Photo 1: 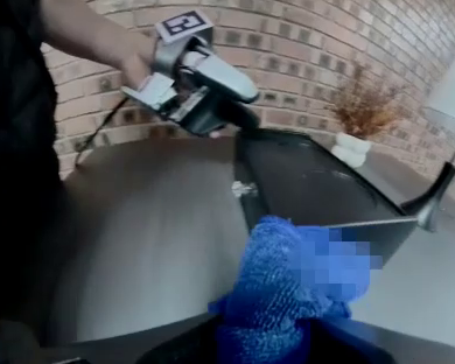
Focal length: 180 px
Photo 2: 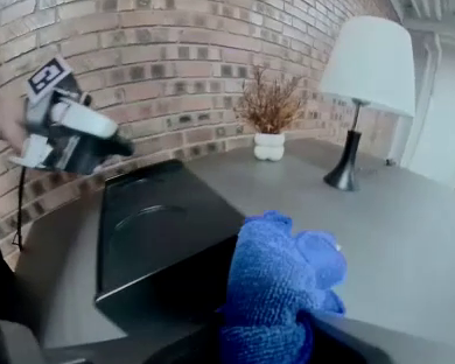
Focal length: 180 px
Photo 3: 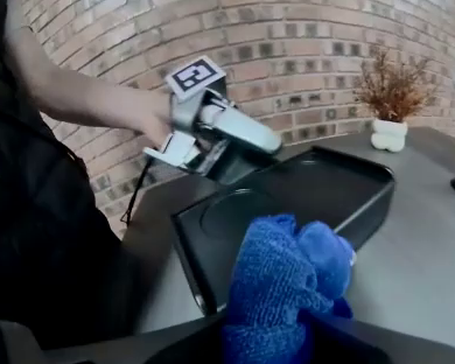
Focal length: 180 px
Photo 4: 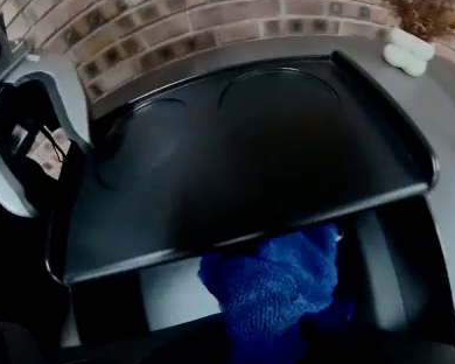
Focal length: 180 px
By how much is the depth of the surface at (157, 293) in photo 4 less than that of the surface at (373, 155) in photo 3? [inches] 8.9 inches
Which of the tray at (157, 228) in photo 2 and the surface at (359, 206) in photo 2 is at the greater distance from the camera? the surface at (359, 206) in photo 2
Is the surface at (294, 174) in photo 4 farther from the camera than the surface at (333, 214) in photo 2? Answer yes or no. no
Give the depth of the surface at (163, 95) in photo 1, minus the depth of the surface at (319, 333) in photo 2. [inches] 6.8 inches
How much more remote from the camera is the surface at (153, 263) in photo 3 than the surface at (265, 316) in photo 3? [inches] ~7.8 inches
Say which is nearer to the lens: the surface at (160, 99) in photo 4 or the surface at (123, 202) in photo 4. the surface at (123, 202) in photo 4
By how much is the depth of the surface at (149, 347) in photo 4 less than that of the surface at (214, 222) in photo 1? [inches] 4.1 inches
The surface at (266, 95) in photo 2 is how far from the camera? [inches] ~18.7 inches
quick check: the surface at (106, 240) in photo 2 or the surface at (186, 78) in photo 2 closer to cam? the surface at (106, 240) in photo 2
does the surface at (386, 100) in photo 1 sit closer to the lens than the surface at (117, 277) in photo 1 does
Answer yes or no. no
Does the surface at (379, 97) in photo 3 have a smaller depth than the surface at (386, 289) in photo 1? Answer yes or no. no
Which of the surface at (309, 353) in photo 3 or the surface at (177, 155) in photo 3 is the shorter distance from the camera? the surface at (309, 353) in photo 3
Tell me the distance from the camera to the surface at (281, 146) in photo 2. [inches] ~21.4 inches
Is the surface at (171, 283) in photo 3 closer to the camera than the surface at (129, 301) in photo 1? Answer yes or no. no
